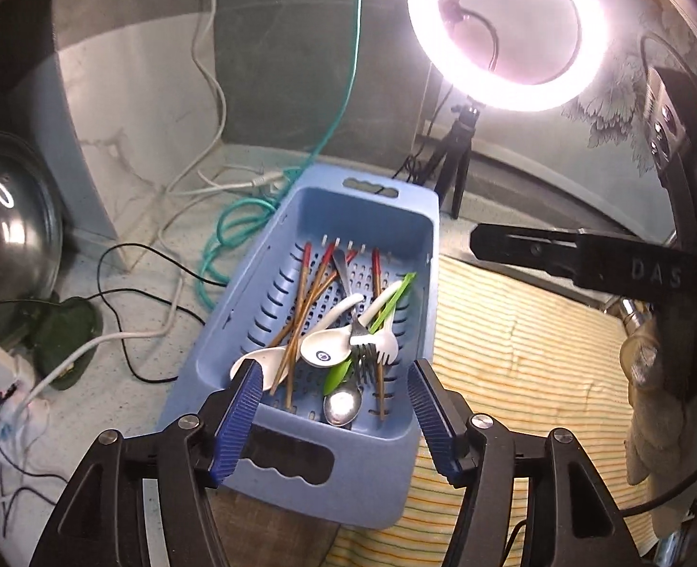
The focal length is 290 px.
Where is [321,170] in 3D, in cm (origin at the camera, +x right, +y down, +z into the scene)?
(-3.6, -15.3, 37.6)

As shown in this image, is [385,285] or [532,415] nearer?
[532,415]

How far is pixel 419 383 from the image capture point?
0.335 feet

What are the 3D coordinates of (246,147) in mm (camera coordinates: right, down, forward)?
(-189, -257, 488)

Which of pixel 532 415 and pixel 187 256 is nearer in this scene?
pixel 532 415

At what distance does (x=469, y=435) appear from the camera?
0.233 ft

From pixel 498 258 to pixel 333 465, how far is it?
0.158 m

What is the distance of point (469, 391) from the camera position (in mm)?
255

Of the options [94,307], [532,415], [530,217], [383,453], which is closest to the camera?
[383,453]

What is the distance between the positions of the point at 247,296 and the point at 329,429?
0.148 metres

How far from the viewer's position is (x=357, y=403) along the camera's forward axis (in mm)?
254

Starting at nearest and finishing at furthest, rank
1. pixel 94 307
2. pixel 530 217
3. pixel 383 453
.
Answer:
1. pixel 383 453
2. pixel 94 307
3. pixel 530 217

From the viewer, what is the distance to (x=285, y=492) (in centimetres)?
14.9

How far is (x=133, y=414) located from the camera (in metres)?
0.221

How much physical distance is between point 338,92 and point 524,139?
0.334m

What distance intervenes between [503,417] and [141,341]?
0.401m

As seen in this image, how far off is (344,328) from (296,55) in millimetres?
409

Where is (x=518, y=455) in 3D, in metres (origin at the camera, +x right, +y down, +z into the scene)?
(0.049, 0.048, 0.062)

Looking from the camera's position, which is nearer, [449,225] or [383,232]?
[383,232]

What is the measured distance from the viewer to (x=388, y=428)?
22.7 centimetres

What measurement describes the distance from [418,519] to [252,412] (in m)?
0.185

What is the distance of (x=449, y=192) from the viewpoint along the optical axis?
46.1 cm

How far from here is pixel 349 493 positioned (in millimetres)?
153
